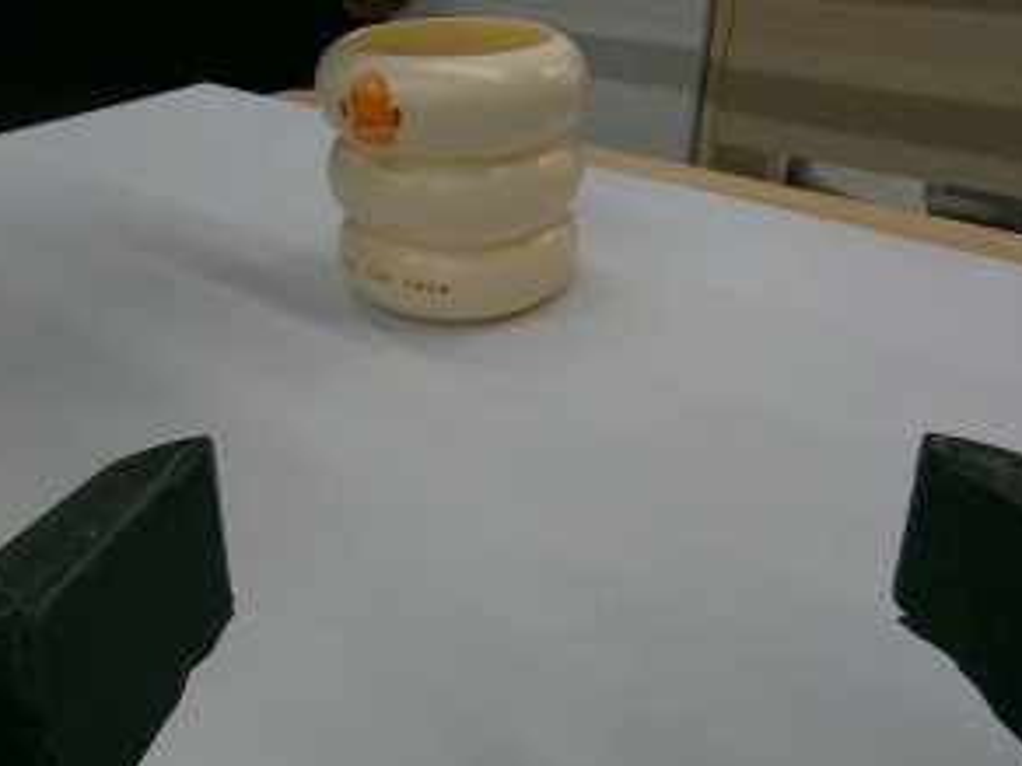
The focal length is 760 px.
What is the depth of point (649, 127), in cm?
148.6
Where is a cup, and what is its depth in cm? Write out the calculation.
Location: (456, 166)
Edges: (330, 169), (582, 169)
Size in pixels = 582 - 330 = 252 px
Physical size ~ 9.6 cm
Distance from the camera = focal length * physical size / size in pixels = 760 * 9.6 / 252 = 29.0 cm
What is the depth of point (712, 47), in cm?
137.7
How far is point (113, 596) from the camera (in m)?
0.070
